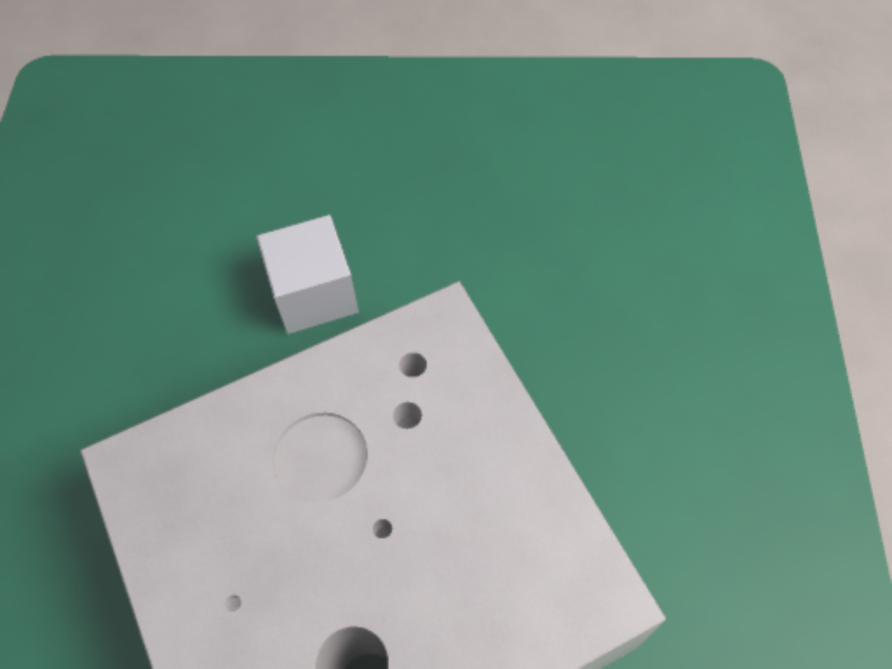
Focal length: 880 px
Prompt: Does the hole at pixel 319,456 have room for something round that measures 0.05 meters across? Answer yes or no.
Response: no

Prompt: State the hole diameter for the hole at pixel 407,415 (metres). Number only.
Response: 0.01

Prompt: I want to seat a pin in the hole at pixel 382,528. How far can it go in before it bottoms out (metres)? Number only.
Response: 0.01

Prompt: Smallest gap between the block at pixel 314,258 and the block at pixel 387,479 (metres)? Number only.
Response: 0.04

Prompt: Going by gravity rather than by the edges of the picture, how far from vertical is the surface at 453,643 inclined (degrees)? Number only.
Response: 90

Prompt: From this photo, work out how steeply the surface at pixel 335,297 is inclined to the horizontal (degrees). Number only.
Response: 90

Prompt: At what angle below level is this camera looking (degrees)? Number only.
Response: 61

